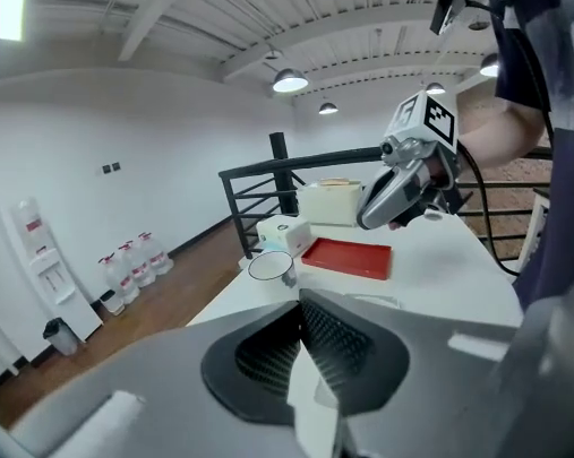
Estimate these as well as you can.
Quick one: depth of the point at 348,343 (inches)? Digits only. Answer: 2.9
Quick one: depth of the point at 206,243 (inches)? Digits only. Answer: 96.8
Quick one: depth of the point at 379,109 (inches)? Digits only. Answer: 134.7
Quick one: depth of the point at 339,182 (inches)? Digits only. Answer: 22.8
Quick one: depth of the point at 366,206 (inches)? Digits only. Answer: 8.2
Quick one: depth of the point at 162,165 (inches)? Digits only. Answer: 75.4
